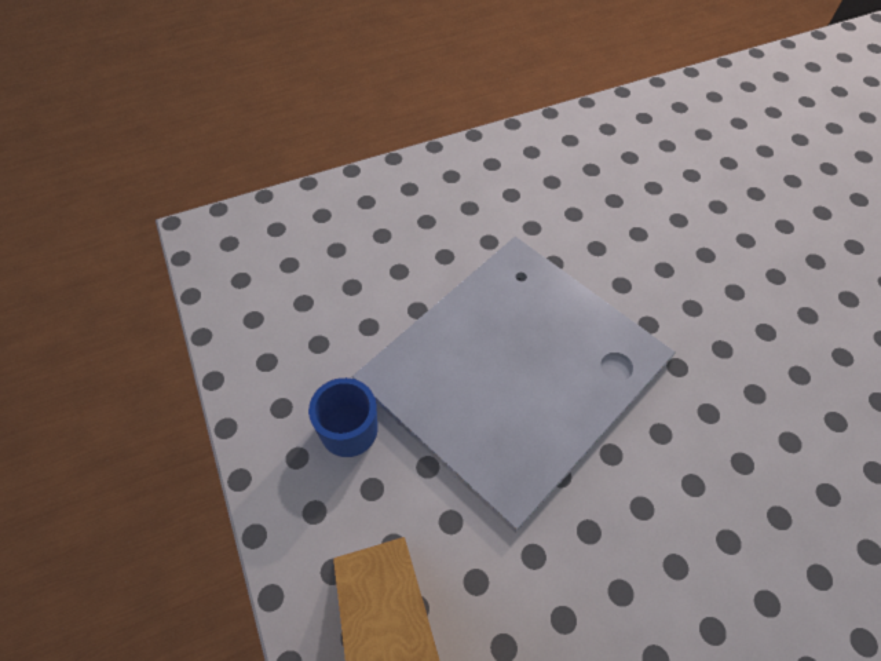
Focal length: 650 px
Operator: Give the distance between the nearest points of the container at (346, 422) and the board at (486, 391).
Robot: Roughly 6 mm
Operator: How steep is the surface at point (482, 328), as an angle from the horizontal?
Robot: Roughly 0°
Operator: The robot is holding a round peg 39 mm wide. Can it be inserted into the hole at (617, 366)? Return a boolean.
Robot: False
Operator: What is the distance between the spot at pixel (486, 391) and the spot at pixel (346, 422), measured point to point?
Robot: Roughly 97 mm
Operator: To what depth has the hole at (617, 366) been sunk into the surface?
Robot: Roughly 5 mm
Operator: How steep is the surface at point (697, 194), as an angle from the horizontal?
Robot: Roughly 0°
